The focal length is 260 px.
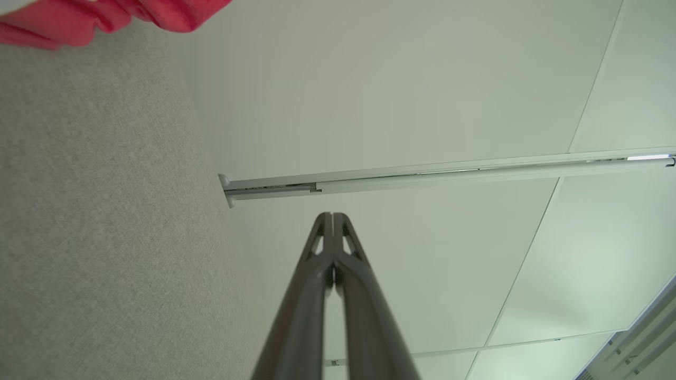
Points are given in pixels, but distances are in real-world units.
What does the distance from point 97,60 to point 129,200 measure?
10.2 centimetres

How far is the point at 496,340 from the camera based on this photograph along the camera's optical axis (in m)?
1.04

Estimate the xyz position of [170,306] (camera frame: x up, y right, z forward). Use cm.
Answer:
(-11.1, -14.7, 22.9)

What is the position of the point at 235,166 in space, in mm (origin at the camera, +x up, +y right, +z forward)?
(46, -271, 708)

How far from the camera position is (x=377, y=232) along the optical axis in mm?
799

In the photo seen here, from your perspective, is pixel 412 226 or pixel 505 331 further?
pixel 505 331

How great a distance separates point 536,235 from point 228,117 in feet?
3.10

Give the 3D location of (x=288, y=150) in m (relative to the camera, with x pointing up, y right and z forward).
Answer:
(0.087, -0.125, 0.687)

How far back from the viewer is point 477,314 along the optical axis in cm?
97.7

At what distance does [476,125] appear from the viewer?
0.62m

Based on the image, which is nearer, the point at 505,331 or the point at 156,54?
the point at 156,54

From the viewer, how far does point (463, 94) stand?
592mm

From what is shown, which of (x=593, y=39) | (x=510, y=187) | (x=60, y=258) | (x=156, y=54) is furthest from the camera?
(x=510, y=187)

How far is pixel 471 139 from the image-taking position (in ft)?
2.11

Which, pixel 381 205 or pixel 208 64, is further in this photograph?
pixel 381 205

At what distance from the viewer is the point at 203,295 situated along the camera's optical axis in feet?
0.94

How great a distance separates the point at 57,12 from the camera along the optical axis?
11.7 centimetres

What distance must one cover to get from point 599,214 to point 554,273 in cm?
24.6

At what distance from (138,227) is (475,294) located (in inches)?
41.00

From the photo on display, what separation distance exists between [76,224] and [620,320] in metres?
1.67

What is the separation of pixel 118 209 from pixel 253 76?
49.1 centimetres

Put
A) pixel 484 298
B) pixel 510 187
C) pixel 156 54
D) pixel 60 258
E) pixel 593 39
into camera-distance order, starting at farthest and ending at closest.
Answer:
pixel 484 298 > pixel 510 187 > pixel 593 39 > pixel 156 54 > pixel 60 258

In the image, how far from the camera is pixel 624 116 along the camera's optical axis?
0.58 meters
